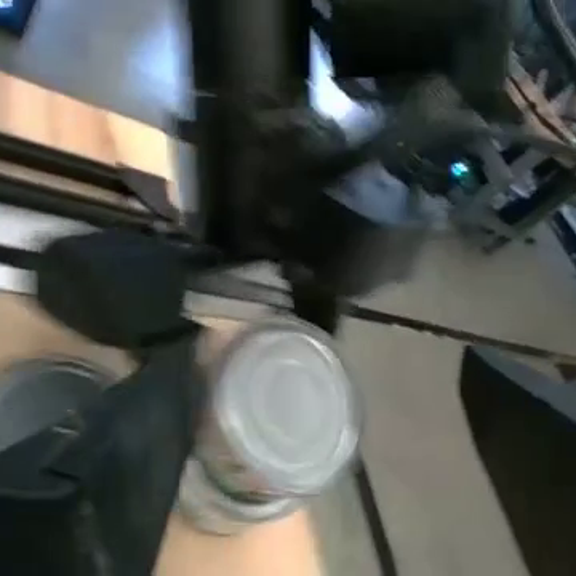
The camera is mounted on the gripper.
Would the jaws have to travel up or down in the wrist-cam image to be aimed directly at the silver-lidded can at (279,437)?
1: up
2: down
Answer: 2
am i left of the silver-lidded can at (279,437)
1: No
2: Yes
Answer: 1
